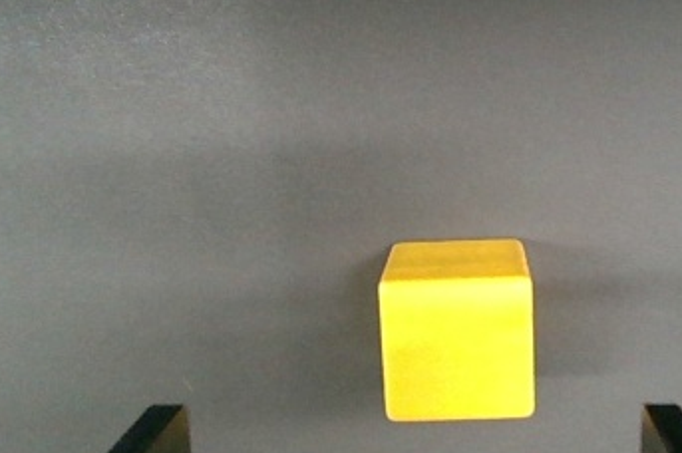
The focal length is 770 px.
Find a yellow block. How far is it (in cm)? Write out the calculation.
Position in the image: (456, 297)
Endpoints: (382, 333), (531, 327)
Apparent size = √((531 - 382)² + (333 - 327)²) = 149 px
Physical size ≈ 4.8 cm
Depth = focal length × physical size / apparent size = 770 × 4.8 / 149 = 24.8 cm
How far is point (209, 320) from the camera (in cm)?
30.5
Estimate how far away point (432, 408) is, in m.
0.254
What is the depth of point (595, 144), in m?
0.292
